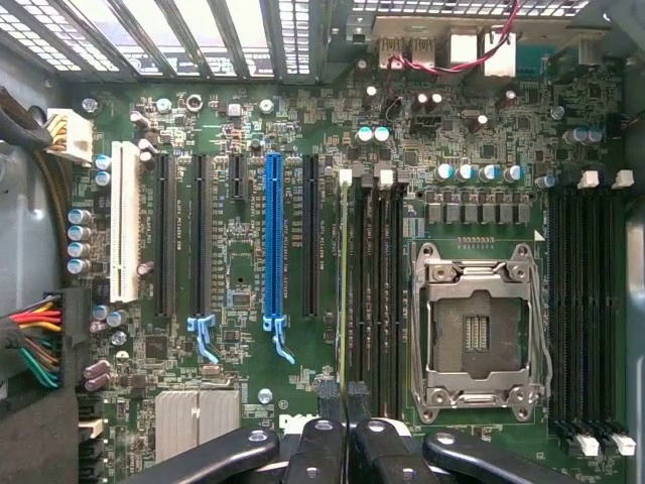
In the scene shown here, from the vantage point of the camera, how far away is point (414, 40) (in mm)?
216

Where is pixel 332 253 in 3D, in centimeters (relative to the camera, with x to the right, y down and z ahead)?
(0.6, 0.4, 23.0)

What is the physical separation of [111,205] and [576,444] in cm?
28.6

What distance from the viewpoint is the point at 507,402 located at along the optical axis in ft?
0.746

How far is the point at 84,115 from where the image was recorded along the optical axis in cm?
22.6

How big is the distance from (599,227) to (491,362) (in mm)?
104

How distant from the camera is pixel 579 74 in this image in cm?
22.4

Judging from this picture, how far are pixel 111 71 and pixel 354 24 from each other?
133 mm

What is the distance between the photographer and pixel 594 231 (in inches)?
9.12

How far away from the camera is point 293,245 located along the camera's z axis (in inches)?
9.04

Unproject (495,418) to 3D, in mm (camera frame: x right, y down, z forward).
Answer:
(102, 102, 232)

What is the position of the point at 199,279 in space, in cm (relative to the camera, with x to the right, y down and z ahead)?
(-6.8, 1.8, 21.9)

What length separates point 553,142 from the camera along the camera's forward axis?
0.236 m

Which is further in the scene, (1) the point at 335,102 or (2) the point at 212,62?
(1) the point at 335,102

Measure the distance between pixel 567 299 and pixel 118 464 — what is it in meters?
0.278

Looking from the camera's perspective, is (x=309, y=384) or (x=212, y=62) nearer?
(x=212, y=62)

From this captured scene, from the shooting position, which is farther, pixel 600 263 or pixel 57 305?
pixel 600 263

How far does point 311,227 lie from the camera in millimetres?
223

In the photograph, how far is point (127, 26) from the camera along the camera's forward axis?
0.173m

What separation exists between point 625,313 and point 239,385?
234 millimetres

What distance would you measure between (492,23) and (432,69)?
0.114 feet
